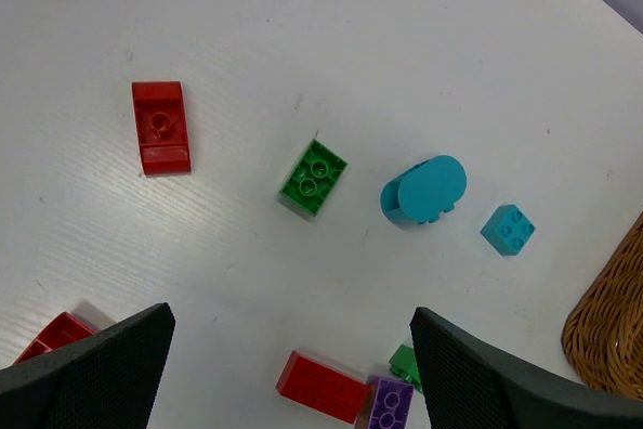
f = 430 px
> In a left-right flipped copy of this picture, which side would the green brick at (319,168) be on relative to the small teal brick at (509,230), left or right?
right
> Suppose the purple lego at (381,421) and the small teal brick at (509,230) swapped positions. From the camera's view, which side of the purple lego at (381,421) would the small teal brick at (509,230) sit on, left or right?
left
